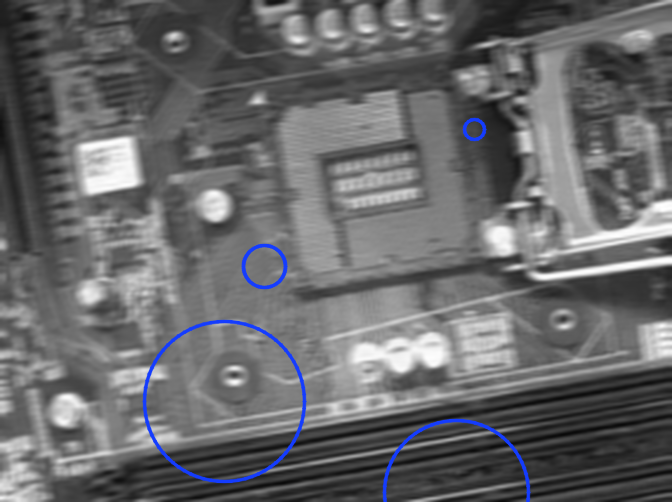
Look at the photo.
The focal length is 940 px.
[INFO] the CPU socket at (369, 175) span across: 3.9 centimetres.
